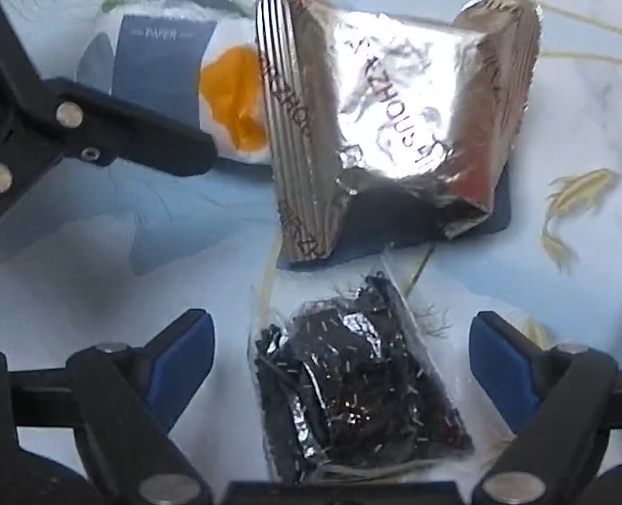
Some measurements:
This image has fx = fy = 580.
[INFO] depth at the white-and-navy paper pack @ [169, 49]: 20 cm
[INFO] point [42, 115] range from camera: 13 cm
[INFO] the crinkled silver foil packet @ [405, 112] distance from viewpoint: 17 cm
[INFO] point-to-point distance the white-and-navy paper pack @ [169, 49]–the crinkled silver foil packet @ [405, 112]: 9 cm
